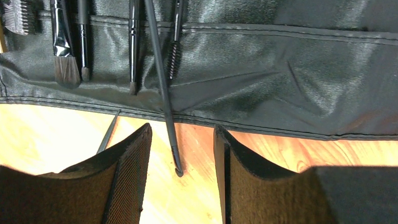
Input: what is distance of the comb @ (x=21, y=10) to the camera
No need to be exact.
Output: Somewhere near 149 millimetres.
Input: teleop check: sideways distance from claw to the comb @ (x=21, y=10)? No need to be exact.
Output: Close to 112 millimetres left.
